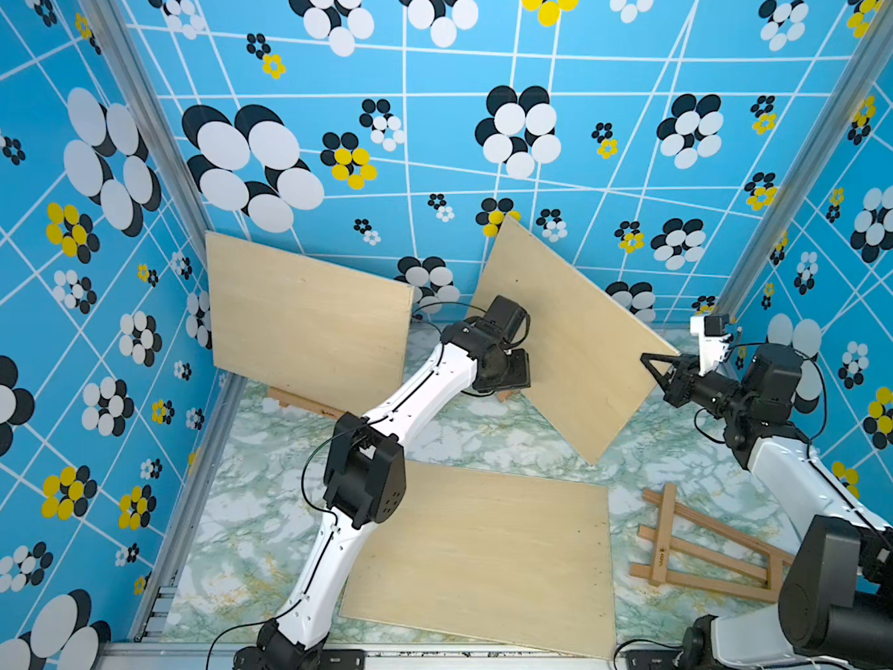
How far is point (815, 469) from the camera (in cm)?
55.2
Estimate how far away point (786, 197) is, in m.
0.961
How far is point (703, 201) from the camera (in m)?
1.009
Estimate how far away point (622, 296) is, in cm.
121.1
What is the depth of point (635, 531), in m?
0.898
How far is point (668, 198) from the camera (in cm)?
100.6
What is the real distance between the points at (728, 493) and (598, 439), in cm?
27.8
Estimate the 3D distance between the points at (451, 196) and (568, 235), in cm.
27.6
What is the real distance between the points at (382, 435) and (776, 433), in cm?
50.5
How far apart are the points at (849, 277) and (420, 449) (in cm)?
84.2
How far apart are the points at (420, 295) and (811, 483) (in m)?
0.879
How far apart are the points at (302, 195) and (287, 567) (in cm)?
71.9
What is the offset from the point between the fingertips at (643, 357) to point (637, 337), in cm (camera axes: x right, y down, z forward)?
-1.5, -3.3, -1.3
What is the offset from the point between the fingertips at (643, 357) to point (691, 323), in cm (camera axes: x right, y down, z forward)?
3.9, -4.9, -8.7
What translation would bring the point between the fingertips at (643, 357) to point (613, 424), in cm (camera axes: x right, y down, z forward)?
-3.2, 12.1, 5.8
